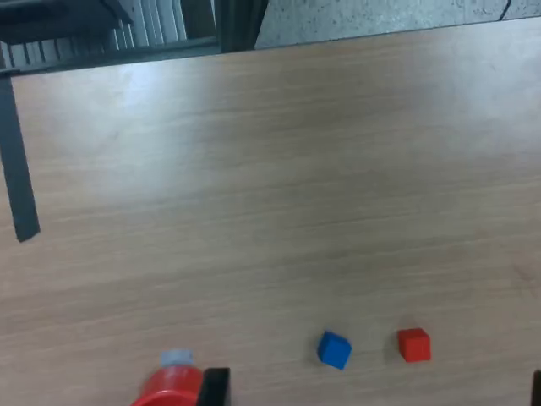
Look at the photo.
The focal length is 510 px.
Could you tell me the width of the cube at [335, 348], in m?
~0.031 m
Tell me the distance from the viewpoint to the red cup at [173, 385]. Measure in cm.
~48.2 cm
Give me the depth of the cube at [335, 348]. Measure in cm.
~52.8 cm
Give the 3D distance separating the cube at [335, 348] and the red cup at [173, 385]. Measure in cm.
~16.3 cm
